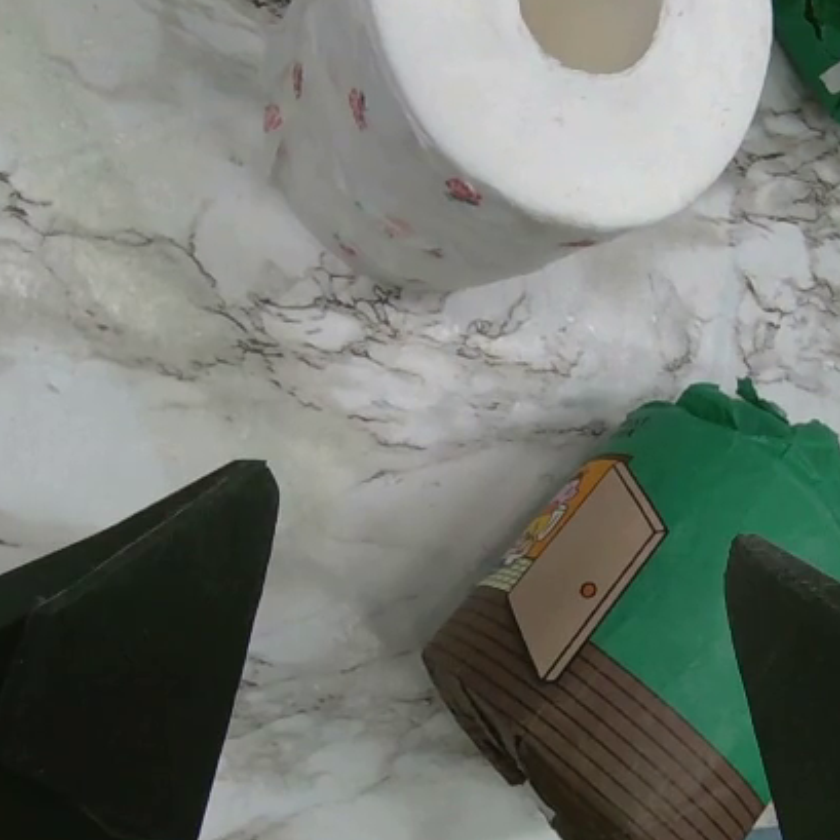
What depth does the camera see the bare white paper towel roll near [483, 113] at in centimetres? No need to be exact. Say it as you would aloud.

seventeen centimetres

